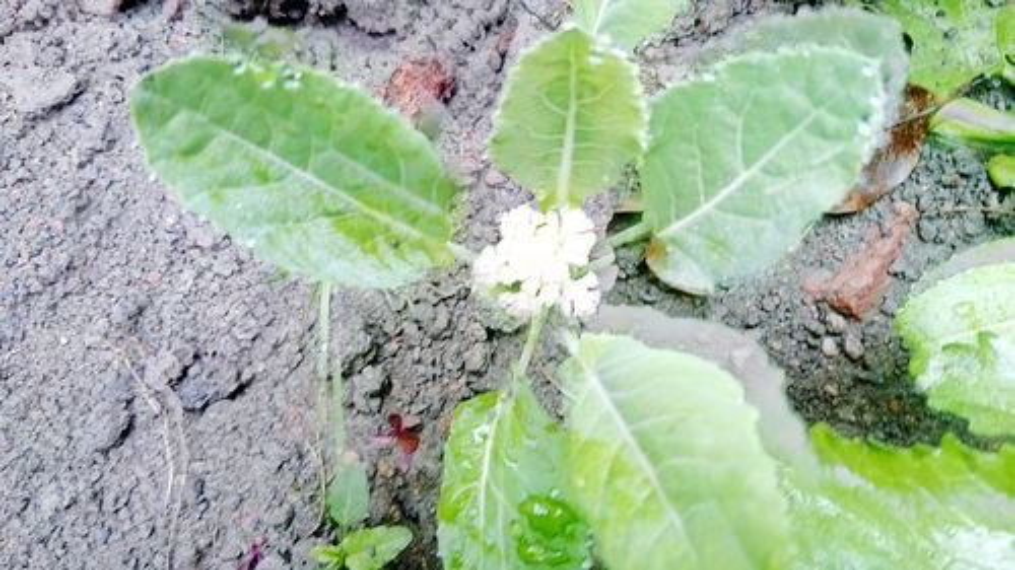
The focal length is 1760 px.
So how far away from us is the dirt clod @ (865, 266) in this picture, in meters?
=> 0.548 meters
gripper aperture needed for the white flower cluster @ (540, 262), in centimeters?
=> 3.1 centimeters
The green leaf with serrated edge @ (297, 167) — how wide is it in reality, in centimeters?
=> 4.8 centimeters
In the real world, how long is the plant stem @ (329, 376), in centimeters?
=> 5.6 centimeters
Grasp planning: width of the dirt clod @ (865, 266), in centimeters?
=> 1.4 centimeters
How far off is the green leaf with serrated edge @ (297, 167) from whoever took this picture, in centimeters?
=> 45.2 centimeters
